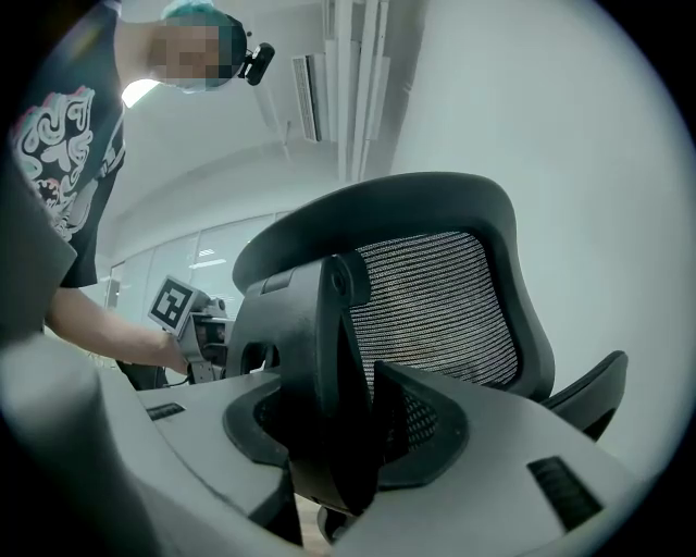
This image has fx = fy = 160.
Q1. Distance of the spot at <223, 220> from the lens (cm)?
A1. 167.4 centimeters

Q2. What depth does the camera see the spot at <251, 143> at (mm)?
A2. 1571 millimeters

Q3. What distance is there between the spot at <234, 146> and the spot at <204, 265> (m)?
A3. 1.559 meters

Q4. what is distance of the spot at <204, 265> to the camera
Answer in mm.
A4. 1558 millimeters

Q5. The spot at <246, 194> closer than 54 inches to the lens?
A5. no

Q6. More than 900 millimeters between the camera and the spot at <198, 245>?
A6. yes

